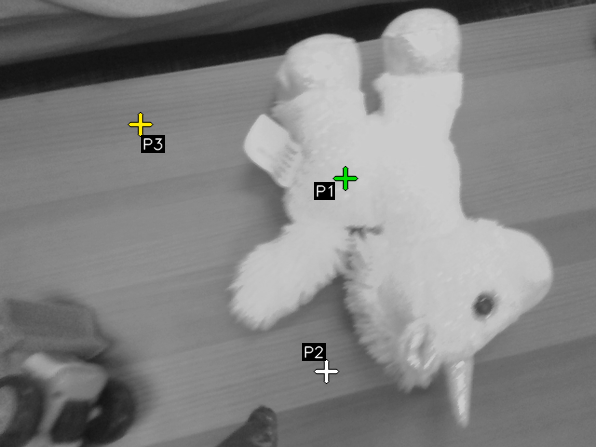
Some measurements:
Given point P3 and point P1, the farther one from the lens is point P3.
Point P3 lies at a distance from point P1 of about 5.2 inches.
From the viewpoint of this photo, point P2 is 11.8 inches away.
